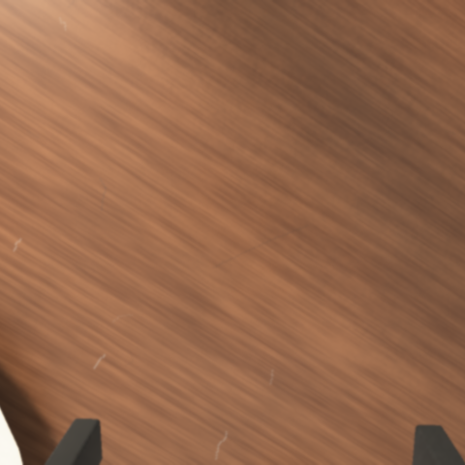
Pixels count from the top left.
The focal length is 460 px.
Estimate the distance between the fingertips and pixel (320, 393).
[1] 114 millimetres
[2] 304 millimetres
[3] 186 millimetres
1
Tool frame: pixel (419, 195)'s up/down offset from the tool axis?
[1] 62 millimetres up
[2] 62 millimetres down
1
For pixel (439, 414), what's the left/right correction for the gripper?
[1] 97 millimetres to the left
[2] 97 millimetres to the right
2
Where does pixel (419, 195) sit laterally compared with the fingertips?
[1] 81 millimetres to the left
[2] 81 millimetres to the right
2
